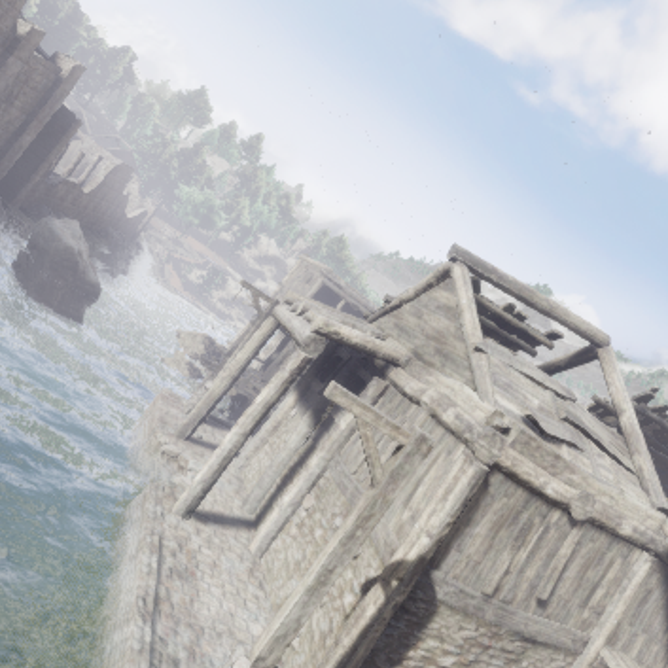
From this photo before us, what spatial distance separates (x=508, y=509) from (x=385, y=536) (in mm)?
2263

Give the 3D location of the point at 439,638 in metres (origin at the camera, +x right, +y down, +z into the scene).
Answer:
(1.94, 5.46, 10.51)

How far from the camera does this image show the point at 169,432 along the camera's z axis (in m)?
18.5

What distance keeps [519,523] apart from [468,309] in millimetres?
4622

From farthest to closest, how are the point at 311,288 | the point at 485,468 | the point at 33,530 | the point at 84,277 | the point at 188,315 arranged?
the point at 188,315 → the point at 311,288 → the point at 84,277 → the point at 33,530 → the point at 485,468

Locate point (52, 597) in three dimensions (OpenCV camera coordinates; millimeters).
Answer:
(-4648, 4491, 11128)

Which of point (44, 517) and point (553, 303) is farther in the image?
point (553, 303)

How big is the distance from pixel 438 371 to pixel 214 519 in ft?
21.5

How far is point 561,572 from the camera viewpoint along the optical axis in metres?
11.0

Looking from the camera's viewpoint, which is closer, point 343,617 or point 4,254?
point 343,617

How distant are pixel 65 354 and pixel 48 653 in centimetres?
1715

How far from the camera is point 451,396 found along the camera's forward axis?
11667mm

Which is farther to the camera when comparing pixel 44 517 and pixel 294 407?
pixel 294 407

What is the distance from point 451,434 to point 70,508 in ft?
28.0

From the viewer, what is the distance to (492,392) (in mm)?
10856

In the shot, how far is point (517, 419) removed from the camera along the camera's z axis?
10726mm

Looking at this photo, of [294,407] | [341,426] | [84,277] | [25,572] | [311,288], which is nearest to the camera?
[25,572]

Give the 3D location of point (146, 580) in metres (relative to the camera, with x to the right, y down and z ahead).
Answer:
(-3.09, 4.23, 10.94)

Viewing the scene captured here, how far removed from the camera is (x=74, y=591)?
11.6 meters

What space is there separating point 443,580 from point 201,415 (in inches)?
399

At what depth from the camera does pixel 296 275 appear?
46.9 metres

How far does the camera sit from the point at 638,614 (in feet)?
38.4

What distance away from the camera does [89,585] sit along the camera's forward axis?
39.2ft
